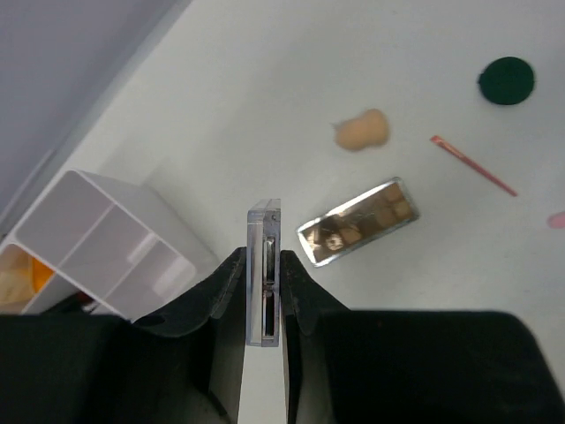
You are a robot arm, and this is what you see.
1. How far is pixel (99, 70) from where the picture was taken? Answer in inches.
I'd estimate 18.2 in.
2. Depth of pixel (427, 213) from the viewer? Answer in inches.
14.8 in from the camera.
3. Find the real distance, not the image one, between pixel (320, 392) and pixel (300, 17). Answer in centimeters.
Estimated: 45.2 cm.
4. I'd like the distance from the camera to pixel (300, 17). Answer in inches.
16.2 in from the camera.
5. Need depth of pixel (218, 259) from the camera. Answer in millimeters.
The camera is 430 mm from pixel (218, 259).
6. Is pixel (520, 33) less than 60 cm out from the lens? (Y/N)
Y
